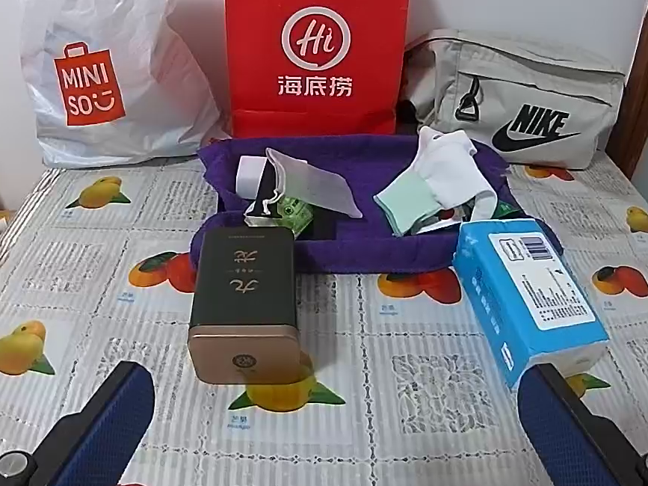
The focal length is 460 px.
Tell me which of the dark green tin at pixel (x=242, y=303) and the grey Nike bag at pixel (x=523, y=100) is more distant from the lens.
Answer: That's the grey Nike bag.
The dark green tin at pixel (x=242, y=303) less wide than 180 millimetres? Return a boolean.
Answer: True
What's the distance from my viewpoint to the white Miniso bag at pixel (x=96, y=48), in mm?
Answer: Somewhere near 432 millimetres.
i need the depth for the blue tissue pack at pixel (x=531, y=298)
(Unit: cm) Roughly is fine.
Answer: About 36 centimetres from the camera.
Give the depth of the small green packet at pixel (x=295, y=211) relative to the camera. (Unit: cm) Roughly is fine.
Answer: About 46 centimetres from the camera.
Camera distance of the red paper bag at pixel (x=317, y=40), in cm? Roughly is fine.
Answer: I'd estimate 54 centimetres.
